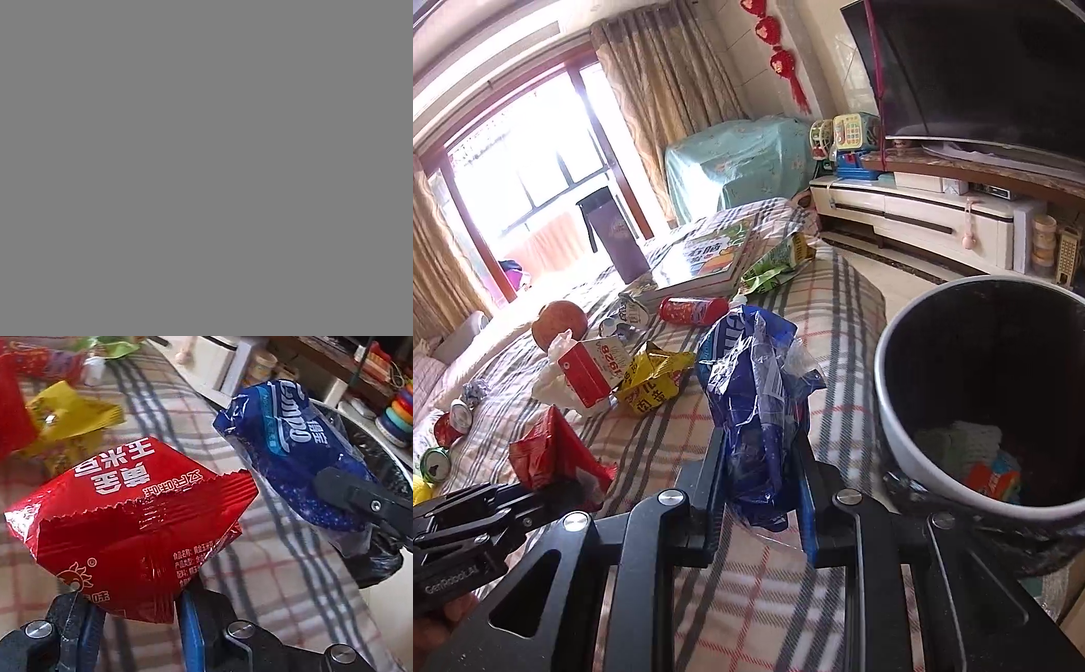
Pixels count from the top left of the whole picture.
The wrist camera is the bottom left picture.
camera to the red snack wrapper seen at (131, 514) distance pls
0.09 meters
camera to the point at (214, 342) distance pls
1.12 meters
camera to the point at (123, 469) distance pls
0.10 meters
